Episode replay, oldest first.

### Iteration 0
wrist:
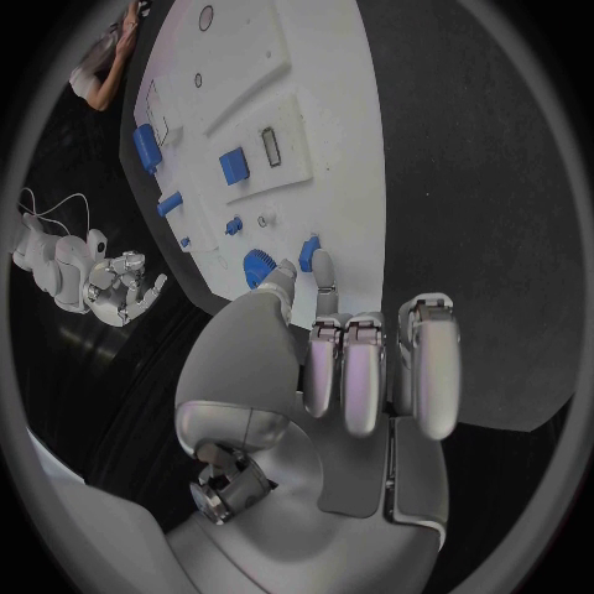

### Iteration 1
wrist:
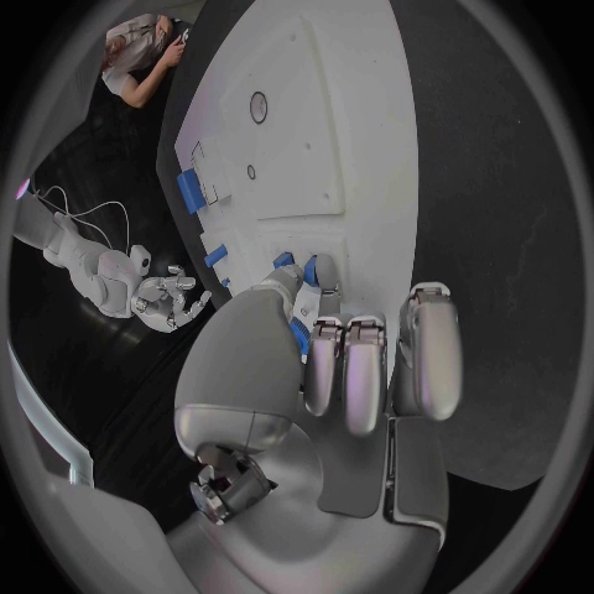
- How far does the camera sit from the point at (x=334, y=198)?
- 10.7 centimeters
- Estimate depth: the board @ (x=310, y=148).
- 9.8 centimeters
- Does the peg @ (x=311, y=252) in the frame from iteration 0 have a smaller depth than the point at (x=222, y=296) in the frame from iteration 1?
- yes
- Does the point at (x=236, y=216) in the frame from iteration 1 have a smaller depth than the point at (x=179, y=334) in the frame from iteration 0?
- yes
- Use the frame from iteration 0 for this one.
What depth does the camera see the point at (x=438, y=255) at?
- 9.7 centimeters
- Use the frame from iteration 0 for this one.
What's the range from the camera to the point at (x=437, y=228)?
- 8.8 centimeters
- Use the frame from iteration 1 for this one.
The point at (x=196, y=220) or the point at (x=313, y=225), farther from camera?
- the point at (x=196, y=220)
